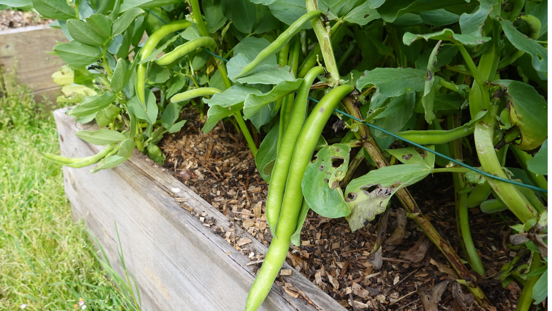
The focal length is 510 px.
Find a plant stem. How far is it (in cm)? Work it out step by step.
Location: (414, 206)
Edge pixels: (341, 102), (485, 306)
Span in the image = √((485 − 341)² + (306 − 102)²) = 250 px
Real span ≈ 32.7 cm
Distance from the camera = focal length × real span ÷ span in the image = 510 × 32.7 ÷ 250 = 66.7 cm
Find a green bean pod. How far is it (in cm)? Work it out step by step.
Location: (289, 149)
Edge pixels: (272, 233), (310, 69)
Span in the image = √((310 − 272)² + (233 − 69)²) = 168 px
Real span ≈ 20.7 cm
Distance from the camera = focal length × real span ÷ span in the image = 510 × 20.7 ÷ 168 = 62.8 cm
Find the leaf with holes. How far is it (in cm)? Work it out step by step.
Location: (379, 191)
Edge pixels: (346, 217), (420, 164)
Span in the image = √((420 − 346)² + (217 − 164)²) = 91 px
Real span ≈ 10.6 cm
Distance from the camera = focal length × real span ÷ span in the image = 510 × 10.6 ÷ 91 = 59.4 cm
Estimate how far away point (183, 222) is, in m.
0.806
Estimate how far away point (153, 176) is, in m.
0.920
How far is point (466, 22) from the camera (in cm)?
51.9
